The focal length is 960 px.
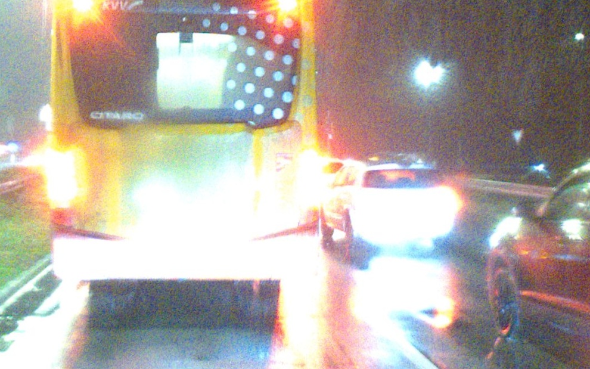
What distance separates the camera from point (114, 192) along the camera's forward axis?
28.3 feet

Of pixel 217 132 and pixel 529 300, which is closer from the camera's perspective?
pixel 529 300

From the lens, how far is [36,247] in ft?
49.3

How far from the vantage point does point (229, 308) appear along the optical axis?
10.00m

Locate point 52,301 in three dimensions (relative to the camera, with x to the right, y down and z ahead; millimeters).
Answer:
(-2575, 1185, 10106)

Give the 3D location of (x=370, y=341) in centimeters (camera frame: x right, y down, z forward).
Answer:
(64, 127, 831)

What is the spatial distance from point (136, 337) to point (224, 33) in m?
2.72

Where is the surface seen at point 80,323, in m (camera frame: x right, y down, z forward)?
(-1.99, 1.22, 8.81)

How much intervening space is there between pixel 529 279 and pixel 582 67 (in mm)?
36255

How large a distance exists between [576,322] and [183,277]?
3.45 metres

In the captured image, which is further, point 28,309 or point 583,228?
point 28,309

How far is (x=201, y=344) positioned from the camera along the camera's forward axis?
330 inches

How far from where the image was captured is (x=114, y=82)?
28.3ft

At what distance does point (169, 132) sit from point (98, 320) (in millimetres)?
1873

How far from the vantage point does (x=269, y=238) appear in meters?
8.83

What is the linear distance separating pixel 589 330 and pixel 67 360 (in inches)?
172

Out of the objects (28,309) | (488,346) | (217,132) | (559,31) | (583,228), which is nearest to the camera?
(583,228)

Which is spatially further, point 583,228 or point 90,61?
point 90,61

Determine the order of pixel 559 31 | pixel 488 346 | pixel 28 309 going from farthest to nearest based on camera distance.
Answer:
1. pixel 559 31
2. pixel 28 309
3. pixel 488 346

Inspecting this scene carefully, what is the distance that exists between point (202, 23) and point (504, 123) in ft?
162

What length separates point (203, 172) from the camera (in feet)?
28.5

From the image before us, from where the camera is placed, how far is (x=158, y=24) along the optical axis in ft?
28.4

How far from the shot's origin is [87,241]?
8628mm
